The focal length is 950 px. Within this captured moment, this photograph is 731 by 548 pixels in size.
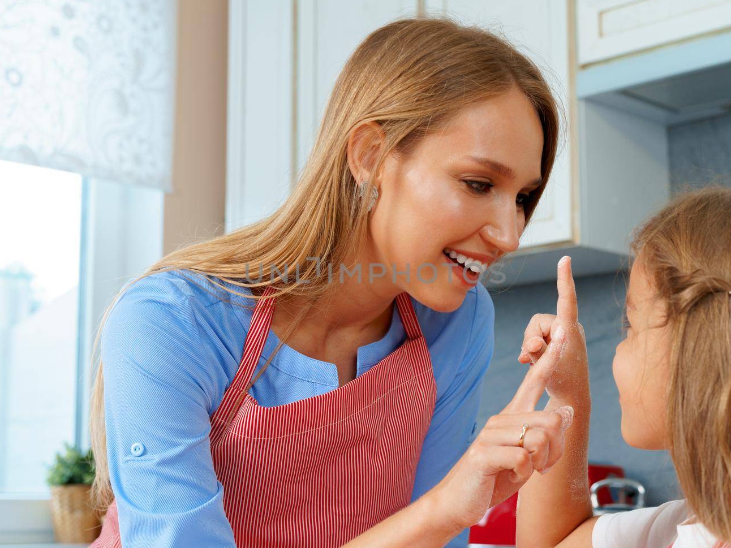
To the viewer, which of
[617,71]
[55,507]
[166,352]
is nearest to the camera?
[166,352]

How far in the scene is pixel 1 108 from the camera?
6.89 ft

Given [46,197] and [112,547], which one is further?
[46,197]

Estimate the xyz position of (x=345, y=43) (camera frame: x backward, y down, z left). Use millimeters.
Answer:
(-2329, -563, 49)

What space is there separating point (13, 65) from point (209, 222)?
656 millimetres

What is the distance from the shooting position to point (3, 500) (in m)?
2.17

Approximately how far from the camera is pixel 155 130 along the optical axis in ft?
7.85

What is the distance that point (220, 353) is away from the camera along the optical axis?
1.09 meters

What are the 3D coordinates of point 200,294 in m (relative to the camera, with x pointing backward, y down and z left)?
(-1.10, 0.02, 0.19)

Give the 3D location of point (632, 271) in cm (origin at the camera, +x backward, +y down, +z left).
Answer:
(-93, 0, -26)

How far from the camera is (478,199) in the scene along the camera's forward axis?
3.60 ft

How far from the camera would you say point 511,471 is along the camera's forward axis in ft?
3.07

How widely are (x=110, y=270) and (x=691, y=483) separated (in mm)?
1914

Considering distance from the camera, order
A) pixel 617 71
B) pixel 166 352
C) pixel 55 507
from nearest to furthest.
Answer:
pixel 166 352
pixel 617 71
pixel 55 507

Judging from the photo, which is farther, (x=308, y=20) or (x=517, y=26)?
(x=308, y=20)

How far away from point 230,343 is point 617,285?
50.4 inches

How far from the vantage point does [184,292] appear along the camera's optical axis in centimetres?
108

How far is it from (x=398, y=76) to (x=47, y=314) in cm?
152

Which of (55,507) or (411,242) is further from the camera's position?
(55,507)

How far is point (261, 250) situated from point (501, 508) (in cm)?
99

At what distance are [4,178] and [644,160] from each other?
4.94ft

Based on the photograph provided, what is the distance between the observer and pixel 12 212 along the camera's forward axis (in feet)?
7.63

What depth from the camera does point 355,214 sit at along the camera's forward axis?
45.9 inches
